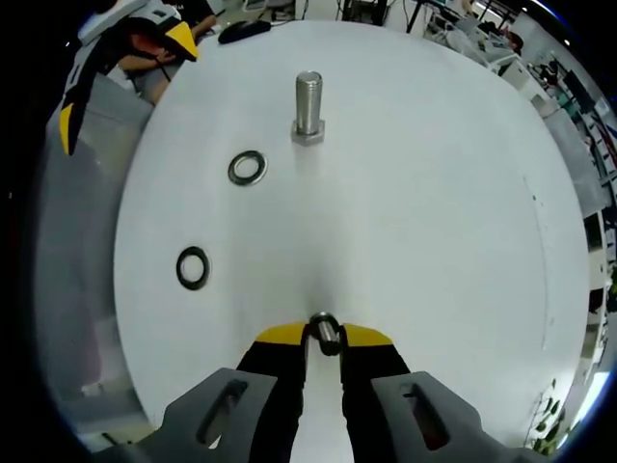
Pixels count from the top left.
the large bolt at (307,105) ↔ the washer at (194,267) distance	15.5 centimetres.
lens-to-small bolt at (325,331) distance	12.4 centimetres.
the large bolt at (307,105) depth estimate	13.3 centimetres.
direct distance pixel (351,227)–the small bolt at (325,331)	8.0 centimetres.
